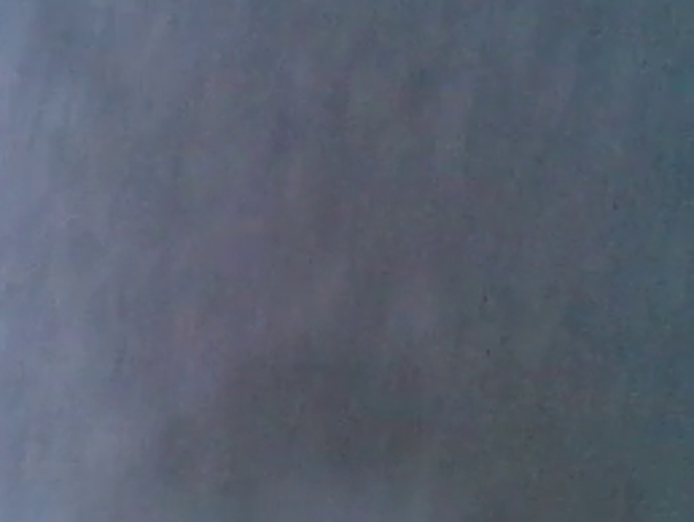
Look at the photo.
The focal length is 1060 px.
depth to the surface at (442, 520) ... 9 cm.
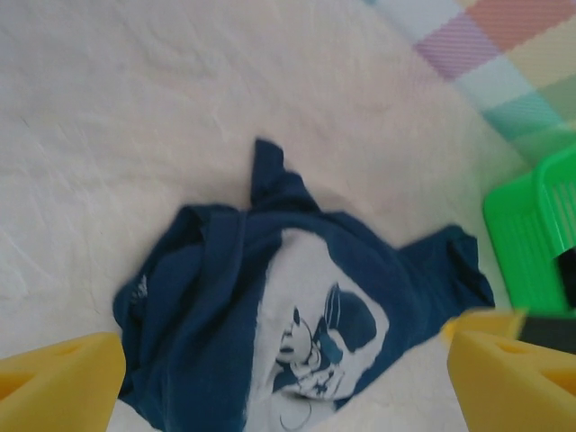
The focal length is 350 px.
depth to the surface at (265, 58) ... 38 cm.
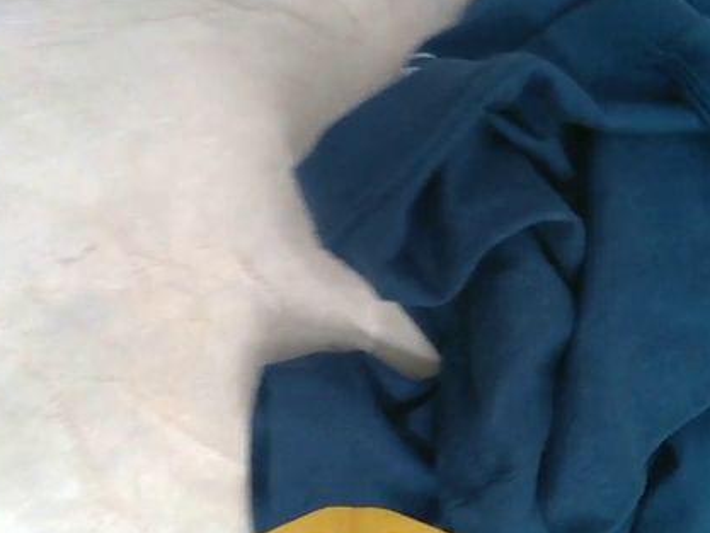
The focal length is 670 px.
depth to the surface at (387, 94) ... 19 cm.
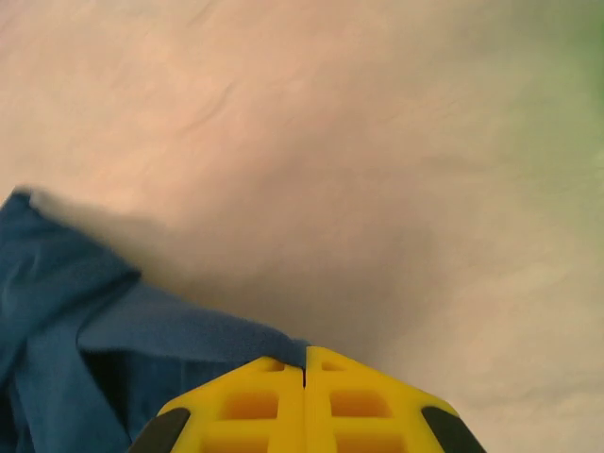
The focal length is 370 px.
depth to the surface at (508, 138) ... 23 cm.
